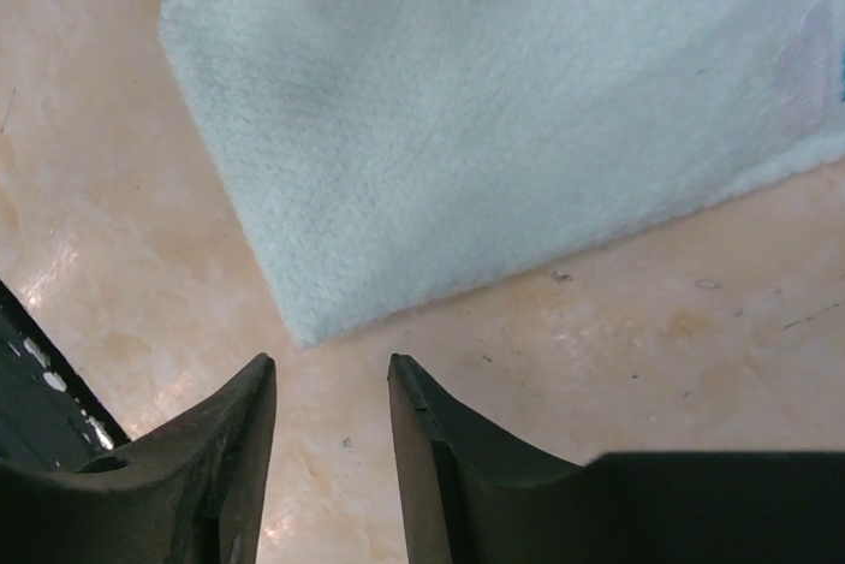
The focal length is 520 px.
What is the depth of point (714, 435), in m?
0.17
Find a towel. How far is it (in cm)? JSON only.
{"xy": [448, 138], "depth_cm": 16.5}
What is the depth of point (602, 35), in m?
0.15
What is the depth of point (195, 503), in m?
0.06
